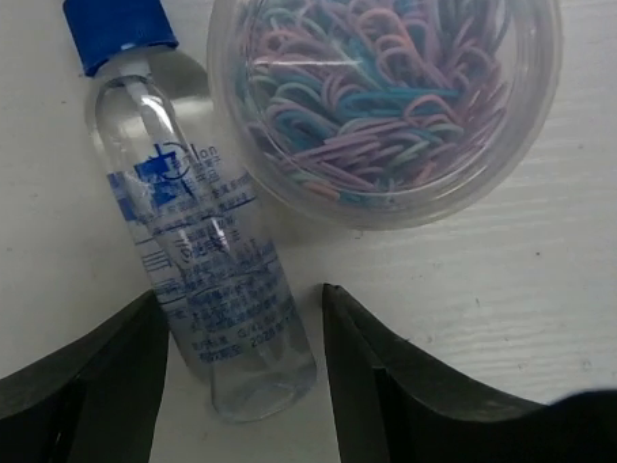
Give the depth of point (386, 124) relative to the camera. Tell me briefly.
Relative to the camera, point (386, 124) sits at a depth of 10.2 centimeters.
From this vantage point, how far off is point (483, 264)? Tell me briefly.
The depth of point (483, 264) is 15.3 centimeters.
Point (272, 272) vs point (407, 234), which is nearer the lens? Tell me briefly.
From the camera's viewpoint, the closer of point (272, 272) and point (407, 234) is point (272, 272).
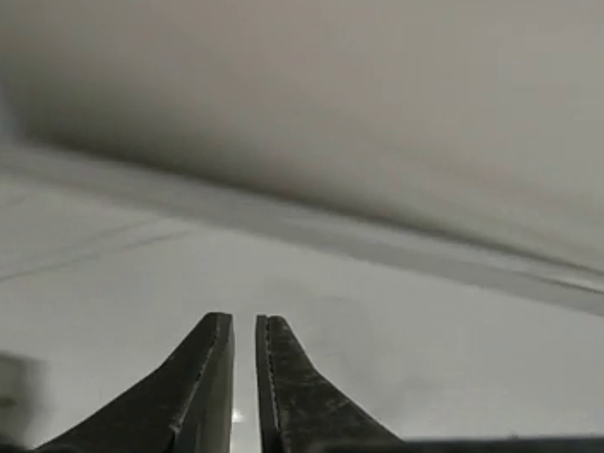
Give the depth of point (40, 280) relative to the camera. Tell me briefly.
Relative to the camera, point (40, 280) sits at a depth of 46.0 centimeters.
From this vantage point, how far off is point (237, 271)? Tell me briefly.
The depth of point (237, 271) is 48.8 centimeters.
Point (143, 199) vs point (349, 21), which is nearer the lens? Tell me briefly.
From the camera's viewpoint, the closer of point (143, 199) and point (349, 21) is point (349, 21).
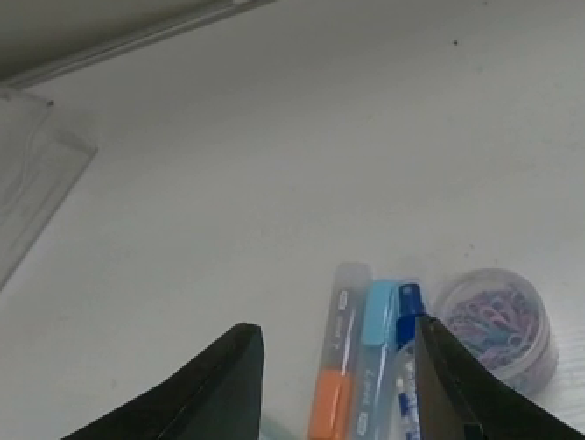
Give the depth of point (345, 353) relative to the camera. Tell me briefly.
Relative to the camera, point (345, 353) sits at a depth of 41.0 centimeters.
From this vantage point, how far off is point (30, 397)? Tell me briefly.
The depth of point (30, 397) is 51.6 centimeters.
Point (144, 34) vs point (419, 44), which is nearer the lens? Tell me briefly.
From the camera's viewpoint, the closer of point (144, 34) and point (419, 44) is point (419, 44).
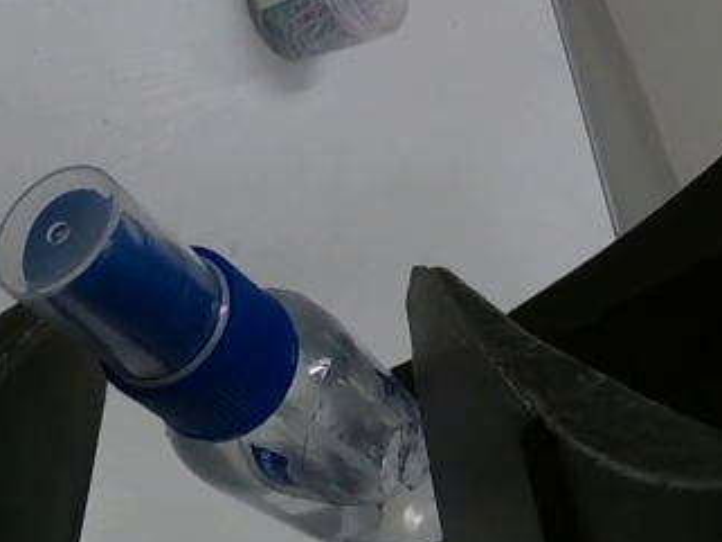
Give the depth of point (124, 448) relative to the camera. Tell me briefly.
Relative to the camera, point (124, 448) sits at a depth of 32.2 centimeters.
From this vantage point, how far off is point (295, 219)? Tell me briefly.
The depth of point (295, 219) is 41.5 centimeters.
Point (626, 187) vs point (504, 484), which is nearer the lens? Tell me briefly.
From the camera's viewpoint, the closer of point (626, 187) and point (504, 484) is point (504, 484).
